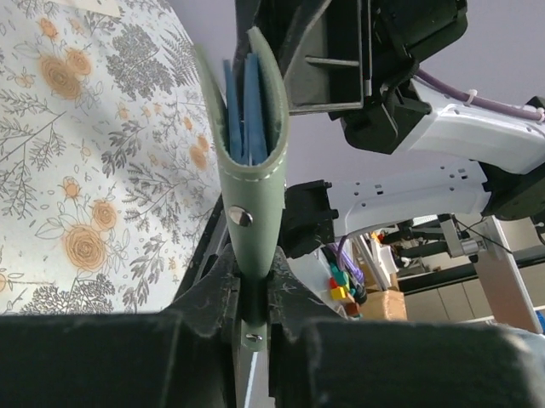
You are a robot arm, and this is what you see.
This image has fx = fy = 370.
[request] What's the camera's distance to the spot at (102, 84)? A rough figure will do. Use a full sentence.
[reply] The spot at (102, 84) is at a depth of 0.40 m.
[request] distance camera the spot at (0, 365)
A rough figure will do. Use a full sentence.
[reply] The spot at (0, 365) has a depth from the camera of 0.03 m.
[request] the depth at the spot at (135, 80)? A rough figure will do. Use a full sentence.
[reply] The spot at (135, 80) has a depth from the camera of 0.46 m.
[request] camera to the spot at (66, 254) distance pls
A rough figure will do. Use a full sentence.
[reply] By my estimate, the spot at (66, 254) is 0.29 m from the camera.
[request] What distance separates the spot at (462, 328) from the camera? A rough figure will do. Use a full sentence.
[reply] The camera sees the spot at (462, 328) at a depth of 0.03 m.
